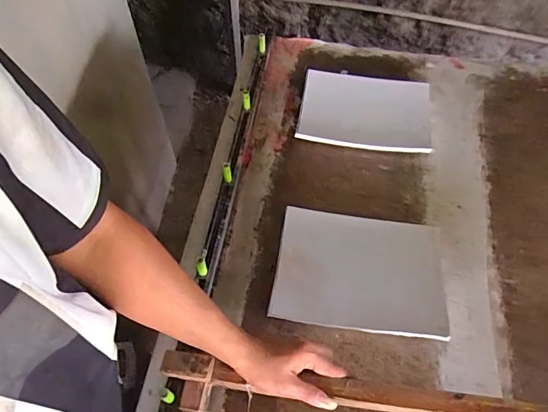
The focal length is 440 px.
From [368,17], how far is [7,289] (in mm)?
1627

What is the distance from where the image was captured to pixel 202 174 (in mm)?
1839

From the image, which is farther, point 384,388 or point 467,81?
point 467,81

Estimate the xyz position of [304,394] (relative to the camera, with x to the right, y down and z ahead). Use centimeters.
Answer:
(3.8, 23.5, 54.7)

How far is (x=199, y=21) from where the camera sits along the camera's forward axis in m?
1.70

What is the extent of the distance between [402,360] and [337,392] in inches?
5.78

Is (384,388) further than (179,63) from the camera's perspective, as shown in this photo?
No

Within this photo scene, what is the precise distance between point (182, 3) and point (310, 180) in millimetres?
1188

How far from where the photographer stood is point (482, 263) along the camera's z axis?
731 millimetres

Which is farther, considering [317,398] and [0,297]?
[317,398]

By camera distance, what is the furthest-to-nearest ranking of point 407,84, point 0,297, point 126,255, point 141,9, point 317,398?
point 141,9 → point 407,84 → point 317,398 → point 126,255 → point 0,297

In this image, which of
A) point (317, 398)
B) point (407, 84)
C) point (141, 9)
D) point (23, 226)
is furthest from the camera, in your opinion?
point (141, 9)

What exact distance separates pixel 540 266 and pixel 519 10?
3.997 ft

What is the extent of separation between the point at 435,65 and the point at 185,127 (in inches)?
45.24

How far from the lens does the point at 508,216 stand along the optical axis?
0.78 m

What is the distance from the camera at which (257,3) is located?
1642mm

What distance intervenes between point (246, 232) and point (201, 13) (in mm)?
1227

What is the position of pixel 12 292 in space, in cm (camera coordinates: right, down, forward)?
(-17.9, 5.9, 29.9)

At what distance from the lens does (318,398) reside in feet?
1.81

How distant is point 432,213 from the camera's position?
2.588 ft

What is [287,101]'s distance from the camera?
0.93 m

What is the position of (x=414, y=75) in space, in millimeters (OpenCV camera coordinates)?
(315, -293, 986)

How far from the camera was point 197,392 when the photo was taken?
1.893ft
